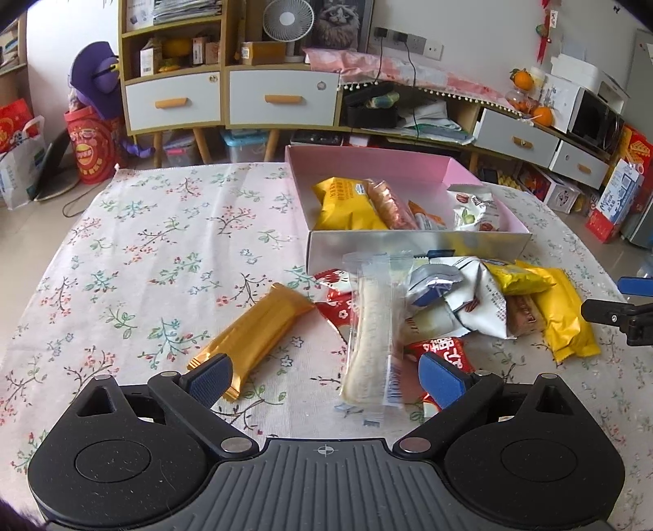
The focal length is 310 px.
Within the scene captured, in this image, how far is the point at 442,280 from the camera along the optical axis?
0.211 metres

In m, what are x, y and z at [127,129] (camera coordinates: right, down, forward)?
(-0.745, -0.572, 0.855)

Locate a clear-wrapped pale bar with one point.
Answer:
(374, 331)

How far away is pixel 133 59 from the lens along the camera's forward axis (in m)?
0.704

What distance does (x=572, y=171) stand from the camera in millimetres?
1085

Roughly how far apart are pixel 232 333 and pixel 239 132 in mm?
1073

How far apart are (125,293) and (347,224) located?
212 millimetres

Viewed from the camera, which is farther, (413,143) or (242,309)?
(413,143)

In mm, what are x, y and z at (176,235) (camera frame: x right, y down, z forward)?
(-162, -51, 297)

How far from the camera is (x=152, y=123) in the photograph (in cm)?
86.5

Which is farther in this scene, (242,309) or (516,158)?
(516,158)

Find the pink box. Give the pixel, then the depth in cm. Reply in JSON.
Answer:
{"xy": [416, 245], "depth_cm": 26.4}

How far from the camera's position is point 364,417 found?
7.31 inches

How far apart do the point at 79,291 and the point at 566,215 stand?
1.918m

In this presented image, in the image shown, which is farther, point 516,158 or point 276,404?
point 516,158

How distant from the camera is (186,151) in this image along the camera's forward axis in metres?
1.013

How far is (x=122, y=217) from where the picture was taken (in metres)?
0.314

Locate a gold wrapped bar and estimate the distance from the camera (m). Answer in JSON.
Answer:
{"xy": [255, 335], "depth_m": 0.211}

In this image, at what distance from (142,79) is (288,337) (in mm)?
1091

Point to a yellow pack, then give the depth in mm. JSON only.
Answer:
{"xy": [347, 202], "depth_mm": 270}

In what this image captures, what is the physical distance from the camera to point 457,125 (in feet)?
3.338
